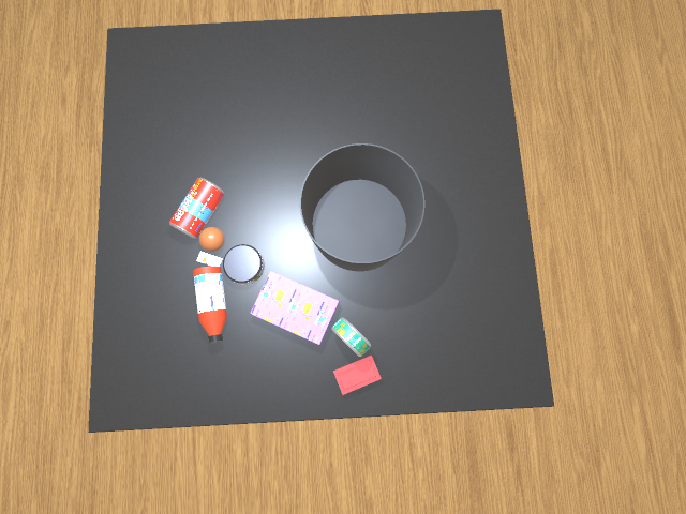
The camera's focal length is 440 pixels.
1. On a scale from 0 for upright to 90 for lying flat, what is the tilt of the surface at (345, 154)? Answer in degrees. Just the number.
3
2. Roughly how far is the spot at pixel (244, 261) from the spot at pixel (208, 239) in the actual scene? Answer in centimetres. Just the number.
8.9
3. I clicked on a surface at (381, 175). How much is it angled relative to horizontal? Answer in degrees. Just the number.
86
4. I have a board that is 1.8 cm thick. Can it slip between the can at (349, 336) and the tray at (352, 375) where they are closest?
No.
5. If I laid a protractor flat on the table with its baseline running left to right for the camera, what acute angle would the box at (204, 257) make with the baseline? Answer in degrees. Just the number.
19
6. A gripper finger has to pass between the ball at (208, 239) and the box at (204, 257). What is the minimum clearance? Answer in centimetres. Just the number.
0.9
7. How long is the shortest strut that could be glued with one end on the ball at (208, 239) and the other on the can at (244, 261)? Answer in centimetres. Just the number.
1.9
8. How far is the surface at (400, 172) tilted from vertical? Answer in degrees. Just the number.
3
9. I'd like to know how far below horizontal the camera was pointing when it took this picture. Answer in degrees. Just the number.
79
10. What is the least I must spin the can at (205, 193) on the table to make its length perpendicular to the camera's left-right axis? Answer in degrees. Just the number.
30
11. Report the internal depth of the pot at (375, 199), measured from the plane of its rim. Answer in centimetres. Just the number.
16.2
